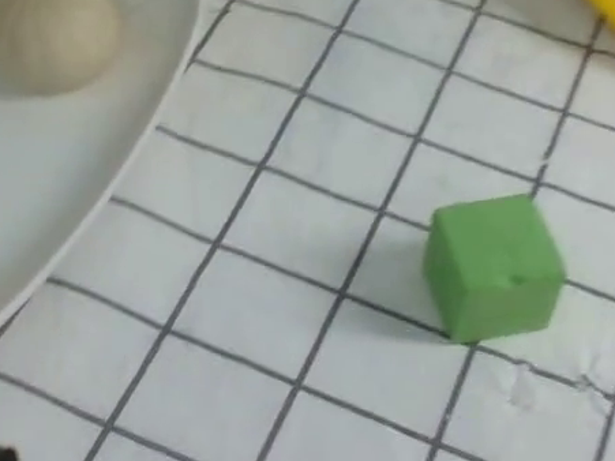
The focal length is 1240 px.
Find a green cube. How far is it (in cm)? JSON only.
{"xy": [494, 266], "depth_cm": 38.4}
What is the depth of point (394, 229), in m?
0.435
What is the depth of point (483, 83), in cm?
48.3
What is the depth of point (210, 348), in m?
0.401
